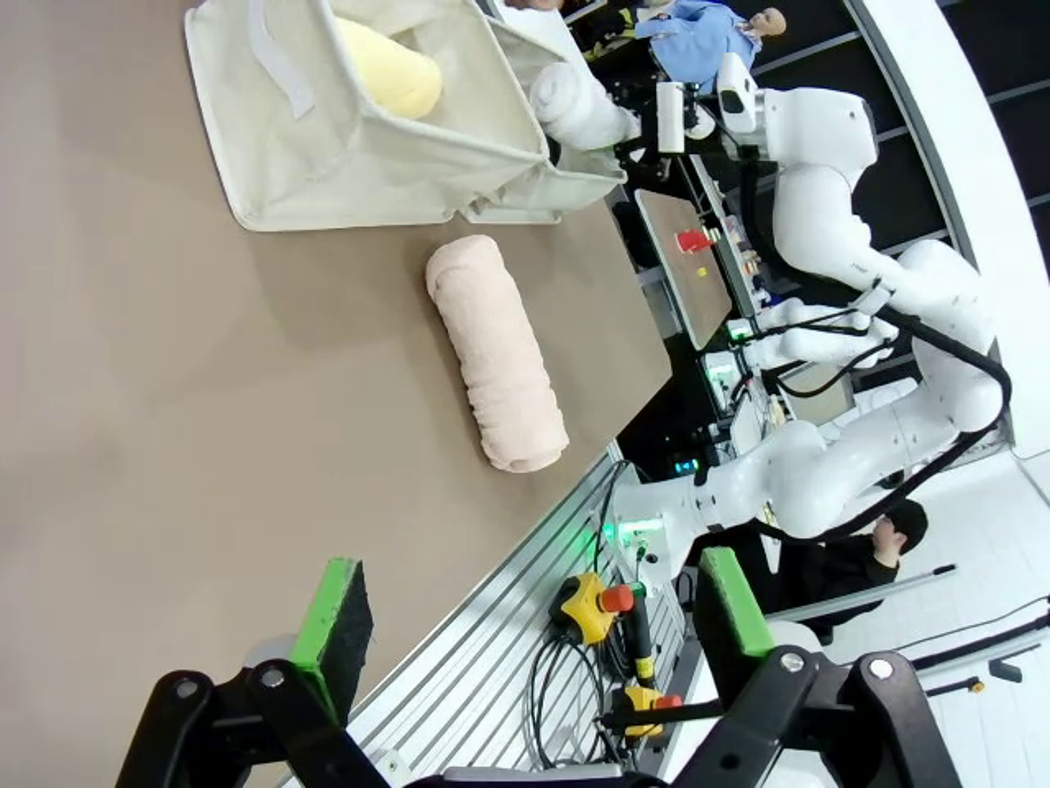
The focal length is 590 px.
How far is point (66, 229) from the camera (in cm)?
25.4
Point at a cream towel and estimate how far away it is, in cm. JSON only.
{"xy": [471, 288], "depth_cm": 50.6}
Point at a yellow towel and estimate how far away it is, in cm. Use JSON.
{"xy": [402, 77], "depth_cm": 47.8}
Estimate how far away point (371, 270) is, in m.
0.480
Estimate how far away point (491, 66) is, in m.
0.541
